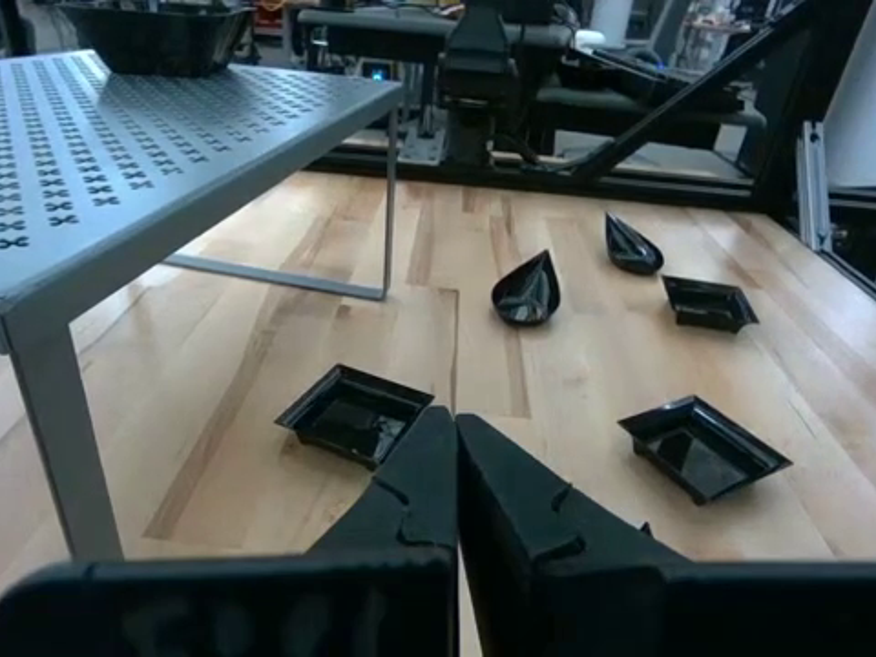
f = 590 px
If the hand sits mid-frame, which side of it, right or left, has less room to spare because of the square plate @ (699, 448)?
right
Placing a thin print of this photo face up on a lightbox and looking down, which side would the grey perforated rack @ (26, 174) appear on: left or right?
left
